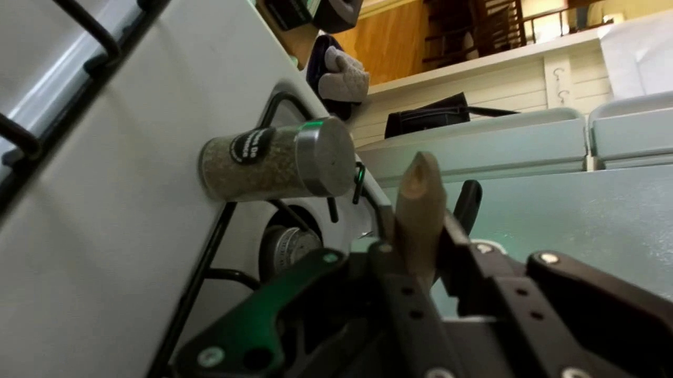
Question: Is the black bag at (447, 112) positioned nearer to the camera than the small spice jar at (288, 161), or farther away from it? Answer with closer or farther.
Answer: Farther

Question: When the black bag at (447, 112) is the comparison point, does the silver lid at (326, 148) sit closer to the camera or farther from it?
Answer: Closer

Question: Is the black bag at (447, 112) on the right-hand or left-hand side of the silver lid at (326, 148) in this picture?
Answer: Right

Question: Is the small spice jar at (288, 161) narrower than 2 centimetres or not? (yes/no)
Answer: No

